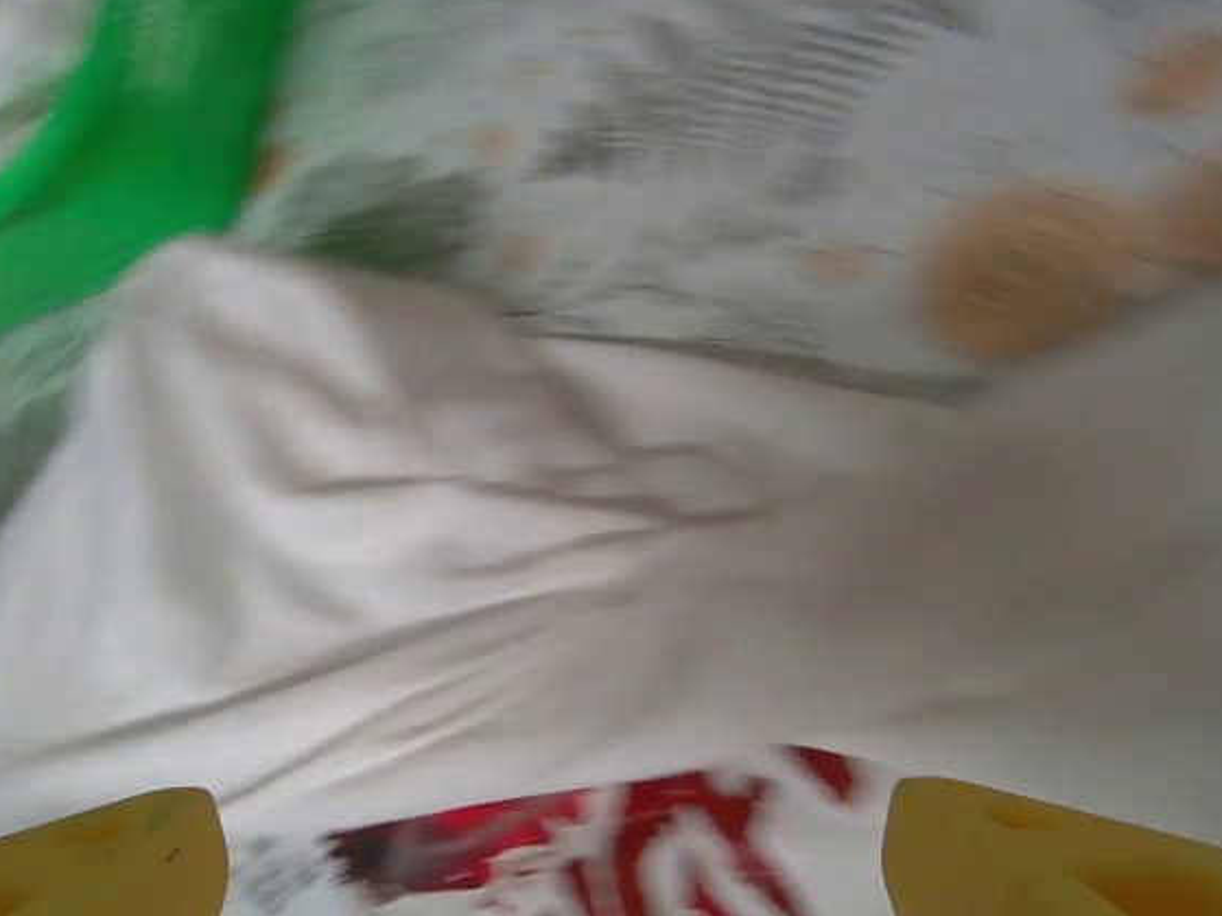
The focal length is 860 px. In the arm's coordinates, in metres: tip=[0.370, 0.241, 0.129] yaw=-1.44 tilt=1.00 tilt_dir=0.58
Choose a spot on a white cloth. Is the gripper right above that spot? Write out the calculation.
White cloth: at (359, 554)
Spot straight below the gripper: (851, 842)
Error right in the picture: about -0.103 m
Error up in the picture: about 0.074 m
Picture right, in the arm's axes = (cos(yaw), sin(yaw)) = (cos(-1.44), sin(-1.44)) = (0.130, -0.991)
Picture up, in the arm's axes = (-sin(yaw), cos(yaw)) = (0.991, 0.130)
Move = error right * picture right + error up * picture up = -0.103 * (0.130, -0.991) + 0.074 * (0.991, 0.130) = (0.060, 0.112) m
Target = tip + move = (0.370, 0.241) + (0.060, 0.112) = (0.430, 0.353) m
Length of the move = sqrt(0.060^2 + 0.112^2) = 0.127 m
Lined up (within 0.02 m)? 0.127 >= 0.02, so no
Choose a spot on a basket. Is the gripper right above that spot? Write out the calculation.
Basket: at (141, 154)
Spot straight below the gripper: (851, 842)
Error right in the picture: about -0.222 m
Error up in the picture: about 0.267 m
Picture right, in the arm's axes = (cos(yaw), sin(yaw)) = (cos(-1.44), sin(-1.44)) = (0.130, -0.991)
Picture up, in the arm's axes = (-sin(yaw), cos(yaw)) = (0.991, 0.130)
Move = error right * picture right + error up * picture up = -0.222 * (0.130, -0.991) + 0.267 * (0.991, 0.130) = (0.236, 0.255) m
Target = tip + move = (0.370, 0.241) + (0.236, 0.255) = (0.606, 0.496) m
Length of the move = sqrt(0.236^2 + 0.255^2) = 0.347 m
Lined up (within 0.02 m)? 0.347 >= 0.02, so no
